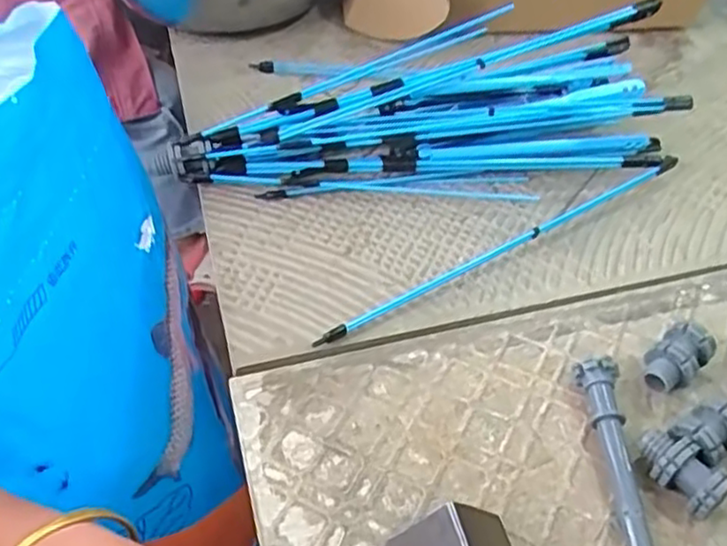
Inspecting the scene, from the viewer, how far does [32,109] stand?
0.391m

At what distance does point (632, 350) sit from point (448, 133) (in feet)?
0.554

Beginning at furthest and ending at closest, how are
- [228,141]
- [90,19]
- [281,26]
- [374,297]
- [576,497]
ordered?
[90,19]
[281,26]
[228,141]
[374,297]
[576,497]

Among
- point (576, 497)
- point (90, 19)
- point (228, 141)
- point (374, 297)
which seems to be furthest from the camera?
point (90, 19)

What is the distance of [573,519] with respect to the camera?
0.966 ft

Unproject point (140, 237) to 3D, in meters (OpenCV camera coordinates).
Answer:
(-0.173, -0.028, 0.540)

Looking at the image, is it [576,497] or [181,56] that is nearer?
[576,497]

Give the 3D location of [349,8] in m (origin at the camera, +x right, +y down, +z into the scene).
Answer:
(-0.011, -0.210, 0.556)

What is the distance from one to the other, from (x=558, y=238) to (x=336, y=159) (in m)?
0.142

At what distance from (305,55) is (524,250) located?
269 millimetres

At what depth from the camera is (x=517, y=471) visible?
309 mm

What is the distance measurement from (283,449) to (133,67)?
2.662 ft

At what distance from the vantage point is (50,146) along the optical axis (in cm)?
41.6

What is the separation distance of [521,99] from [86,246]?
0.295 m

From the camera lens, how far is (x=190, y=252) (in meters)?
1.257

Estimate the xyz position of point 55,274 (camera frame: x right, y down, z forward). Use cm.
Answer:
(-18.7, 0.1, 42.4)

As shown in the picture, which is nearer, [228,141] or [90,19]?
[228,141]

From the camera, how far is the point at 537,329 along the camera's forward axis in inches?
14.39

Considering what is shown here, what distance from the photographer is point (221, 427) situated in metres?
0.666

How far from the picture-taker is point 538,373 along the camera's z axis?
1.137ft

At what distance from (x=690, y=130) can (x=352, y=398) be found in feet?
1.066

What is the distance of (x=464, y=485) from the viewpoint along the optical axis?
0.304 metres

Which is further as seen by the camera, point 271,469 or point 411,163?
point 411,163
